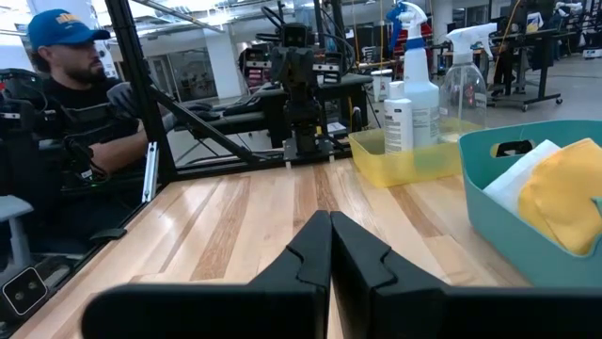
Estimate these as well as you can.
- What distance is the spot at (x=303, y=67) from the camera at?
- about 21.6 inches
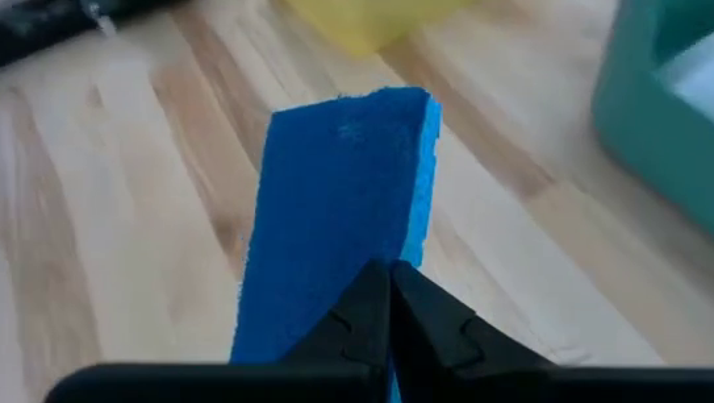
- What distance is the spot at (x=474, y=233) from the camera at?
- about 10.4 inches
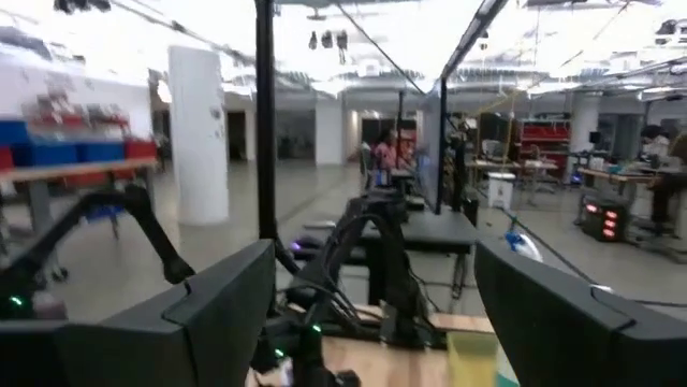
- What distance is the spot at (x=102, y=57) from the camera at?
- about 168.1 inches
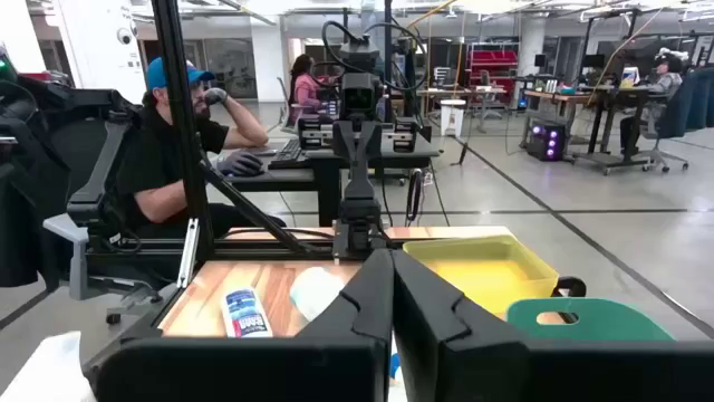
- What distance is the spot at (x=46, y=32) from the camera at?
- about 157.8 inches
